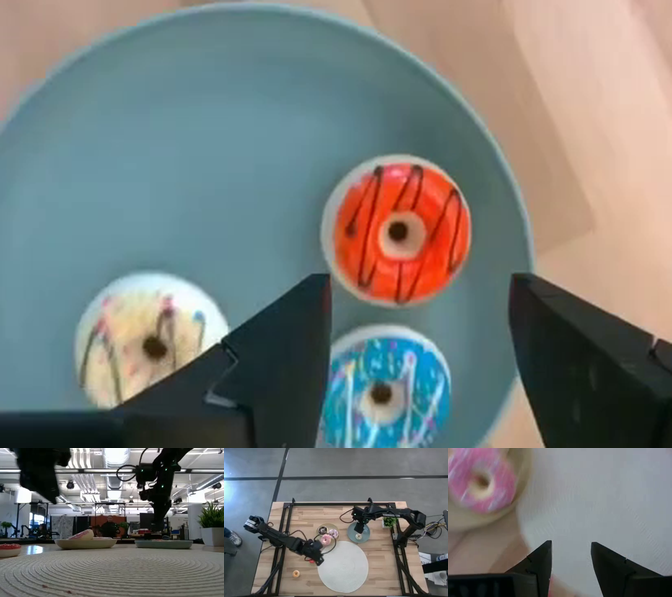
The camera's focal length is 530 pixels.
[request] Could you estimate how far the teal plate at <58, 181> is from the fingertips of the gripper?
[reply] It's 13.3 centimetres.
